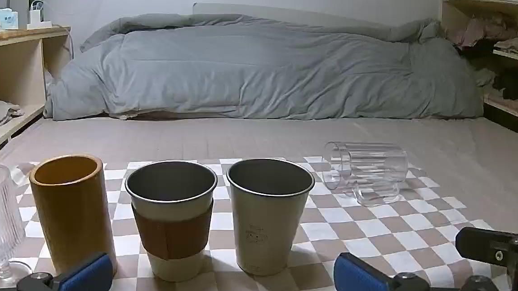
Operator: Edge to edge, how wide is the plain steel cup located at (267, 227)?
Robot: about 6.6 cm
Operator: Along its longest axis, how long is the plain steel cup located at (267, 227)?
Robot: about 11.8 cm
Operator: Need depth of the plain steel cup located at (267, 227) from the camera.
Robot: about 30.6 cm
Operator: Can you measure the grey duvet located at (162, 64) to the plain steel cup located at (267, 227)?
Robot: about 93.9 cm
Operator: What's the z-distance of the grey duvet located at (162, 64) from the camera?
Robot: about 110.3 cm
